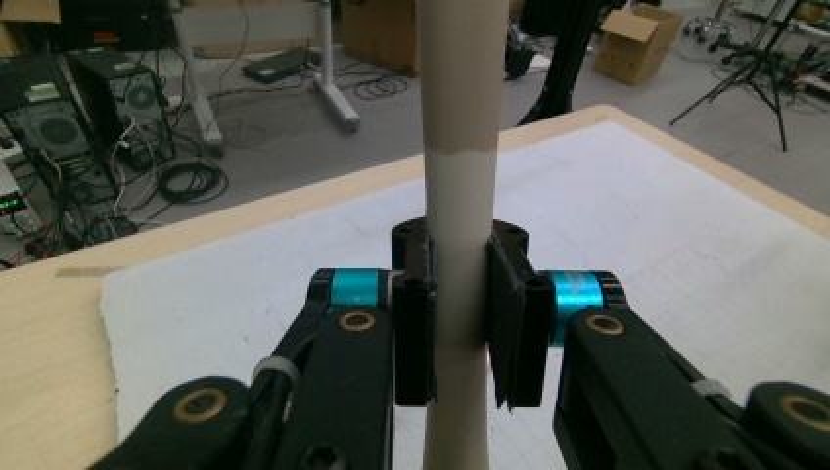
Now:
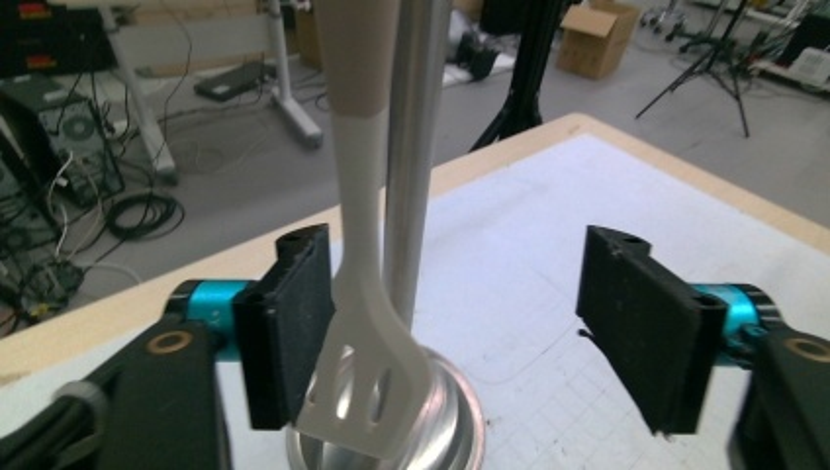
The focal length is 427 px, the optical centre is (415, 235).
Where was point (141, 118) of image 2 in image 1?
[194, 93]
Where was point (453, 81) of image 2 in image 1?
hidden
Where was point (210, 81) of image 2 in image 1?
[257, 64]
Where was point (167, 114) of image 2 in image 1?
[219, 91]
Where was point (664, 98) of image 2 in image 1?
[701, 107]
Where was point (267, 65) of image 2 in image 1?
[311, 52]
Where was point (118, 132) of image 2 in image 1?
[172, 105]
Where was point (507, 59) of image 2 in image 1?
[544, 60]
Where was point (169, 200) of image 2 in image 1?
[215, 170]
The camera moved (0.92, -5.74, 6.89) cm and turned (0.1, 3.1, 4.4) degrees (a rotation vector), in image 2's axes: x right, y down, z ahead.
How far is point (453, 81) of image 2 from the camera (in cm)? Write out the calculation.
Match in image 1: hidden, so can't triangulate
Depth by eye ≈ 244.4 cm
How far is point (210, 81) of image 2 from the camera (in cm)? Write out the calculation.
Match in image 1: (257, 64)
Lens distortion: small
Without the rotation = (257, 64) rotated by (-0.1, -3.1, -4.4) degrees = (217, 75)
Parallax in x = 217 - 210 = 7 px, too small to triangulate
Depth by eye ≈ 216.2 cm
